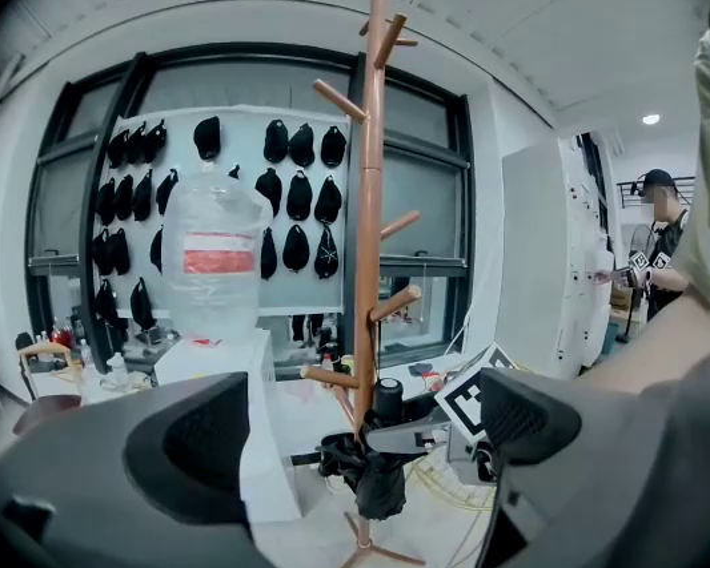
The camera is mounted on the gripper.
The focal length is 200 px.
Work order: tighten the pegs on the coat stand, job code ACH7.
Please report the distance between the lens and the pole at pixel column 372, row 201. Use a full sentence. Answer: The distance from the camera to the pole at pixel column 372, row 201 is 0.246 metres.
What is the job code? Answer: The job code is ACH7.
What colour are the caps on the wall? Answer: black
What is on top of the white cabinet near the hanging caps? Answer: a large clear water jug
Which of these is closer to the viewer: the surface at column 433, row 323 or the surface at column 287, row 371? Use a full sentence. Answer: Looking at the surface at column 433, row 323 and the surface at column 287, row 371, what sits nearer the lens is the surface at column 287, row 371.
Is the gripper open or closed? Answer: open
